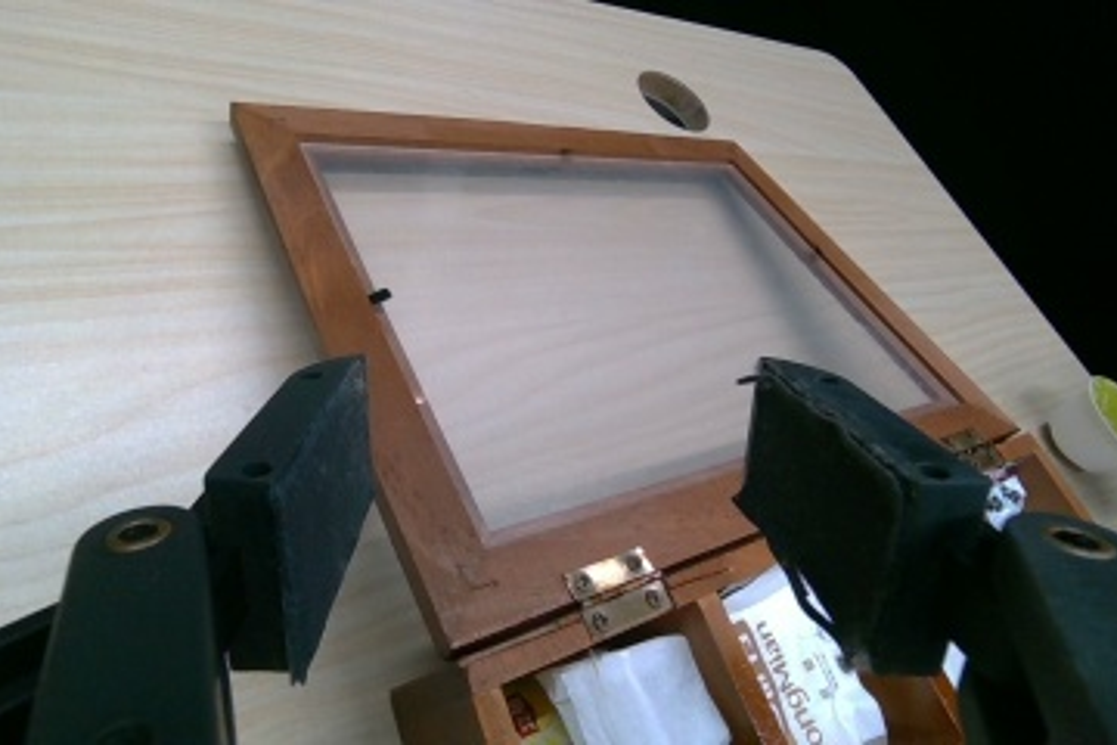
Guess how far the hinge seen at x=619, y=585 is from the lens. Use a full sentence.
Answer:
The hinge seen at x=619, y=585 sits 15.3 cm from the camera.
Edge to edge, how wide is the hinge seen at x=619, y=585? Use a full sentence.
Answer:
The breadth of the hinge seen at x=619, y=585 is about 1.5 cm.
